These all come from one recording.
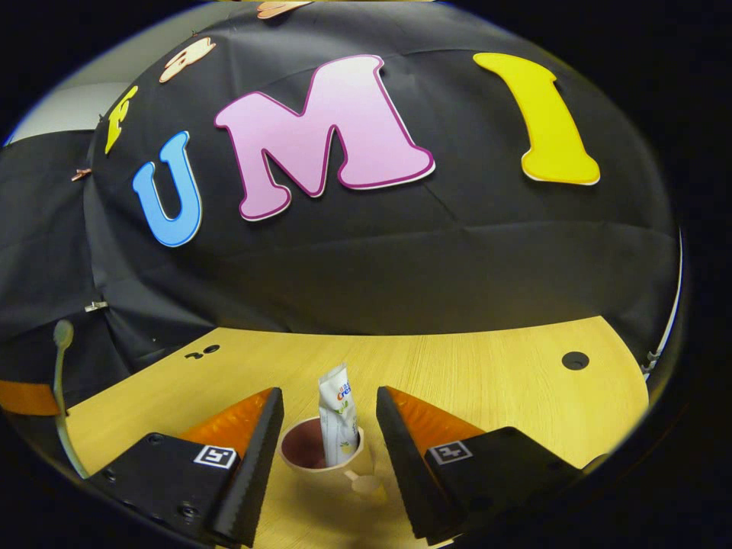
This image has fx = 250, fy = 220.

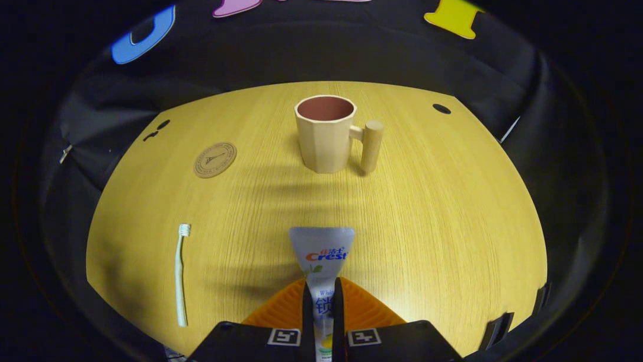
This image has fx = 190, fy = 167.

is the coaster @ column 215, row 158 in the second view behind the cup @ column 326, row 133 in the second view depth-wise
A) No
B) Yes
B) Yes
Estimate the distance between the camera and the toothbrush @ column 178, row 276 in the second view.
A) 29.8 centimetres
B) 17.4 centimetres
B) 17.4 centimetres
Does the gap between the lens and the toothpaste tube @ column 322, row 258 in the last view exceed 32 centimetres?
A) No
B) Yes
A) No
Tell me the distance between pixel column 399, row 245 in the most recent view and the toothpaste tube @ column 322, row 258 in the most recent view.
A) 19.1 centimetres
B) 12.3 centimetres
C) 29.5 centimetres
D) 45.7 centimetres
B) 12.3 centimetres
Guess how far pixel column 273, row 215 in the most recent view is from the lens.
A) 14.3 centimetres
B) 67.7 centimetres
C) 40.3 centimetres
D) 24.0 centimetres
D) 24.0 centimetres
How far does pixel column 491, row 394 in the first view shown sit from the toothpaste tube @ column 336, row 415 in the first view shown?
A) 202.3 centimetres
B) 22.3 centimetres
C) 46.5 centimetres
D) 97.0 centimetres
B) 22.3 centimetres
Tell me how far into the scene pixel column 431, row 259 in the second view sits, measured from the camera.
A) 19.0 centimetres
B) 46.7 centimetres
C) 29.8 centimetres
A) 19.0 centimetres
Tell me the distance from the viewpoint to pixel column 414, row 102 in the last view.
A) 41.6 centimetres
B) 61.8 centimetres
A) 41.6 centimetres
